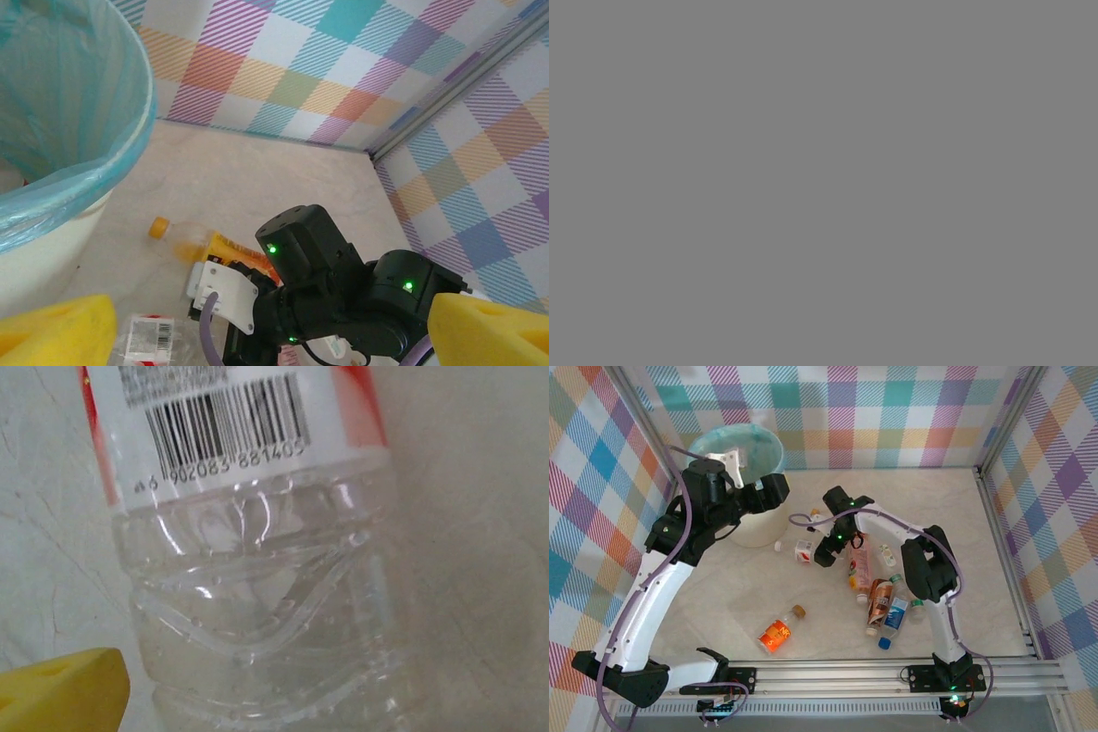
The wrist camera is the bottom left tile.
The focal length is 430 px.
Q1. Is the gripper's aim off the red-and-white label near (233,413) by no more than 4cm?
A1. No

